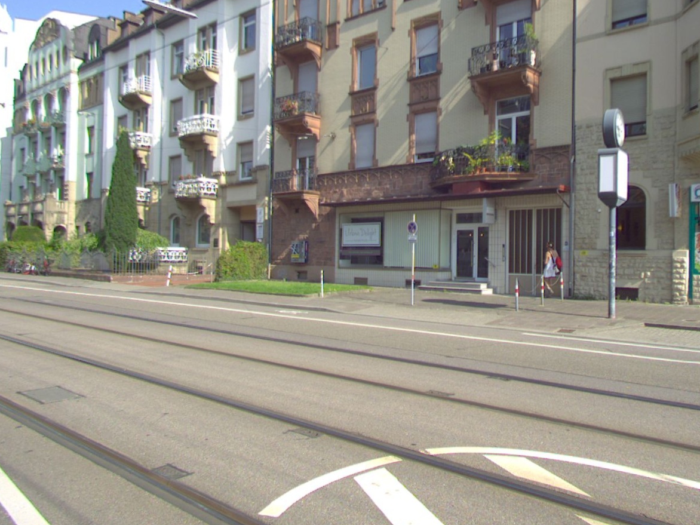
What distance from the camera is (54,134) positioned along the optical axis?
50.5 metres

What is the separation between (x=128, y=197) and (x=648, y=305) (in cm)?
2513

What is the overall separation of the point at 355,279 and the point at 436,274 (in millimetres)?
4430

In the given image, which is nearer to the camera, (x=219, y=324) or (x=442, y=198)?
(x=219, y=324)

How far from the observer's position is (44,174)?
51.4m

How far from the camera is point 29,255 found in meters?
41.8

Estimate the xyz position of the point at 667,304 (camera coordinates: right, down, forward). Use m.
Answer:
(9.50, 1.23, 17.13)

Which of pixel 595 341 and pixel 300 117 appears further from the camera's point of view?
pixel 300 117

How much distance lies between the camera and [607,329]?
13.1m

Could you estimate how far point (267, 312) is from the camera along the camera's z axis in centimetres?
1759

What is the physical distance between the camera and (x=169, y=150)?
127ft

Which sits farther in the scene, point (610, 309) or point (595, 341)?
point (610, 309)

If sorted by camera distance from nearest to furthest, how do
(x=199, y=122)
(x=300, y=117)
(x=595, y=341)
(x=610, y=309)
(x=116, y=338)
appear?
(x=116, y=338)
(x=595, y=341)
(x=610, y=309)
(x=300, y=117)
(x=199, y=122)

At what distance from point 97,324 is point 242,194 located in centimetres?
2012

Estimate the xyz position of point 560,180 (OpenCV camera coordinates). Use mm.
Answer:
(7180, -2703, 19659)

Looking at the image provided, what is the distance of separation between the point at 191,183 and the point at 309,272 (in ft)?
31.7

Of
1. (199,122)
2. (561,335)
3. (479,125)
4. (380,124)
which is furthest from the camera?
(199,122)

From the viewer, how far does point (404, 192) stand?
80.8 feet

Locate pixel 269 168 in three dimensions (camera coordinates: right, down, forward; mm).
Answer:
(-4104, -4747, 31085)

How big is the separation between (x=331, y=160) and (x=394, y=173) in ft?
13.4

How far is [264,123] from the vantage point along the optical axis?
102ft

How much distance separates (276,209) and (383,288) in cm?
830

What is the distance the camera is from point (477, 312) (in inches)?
644
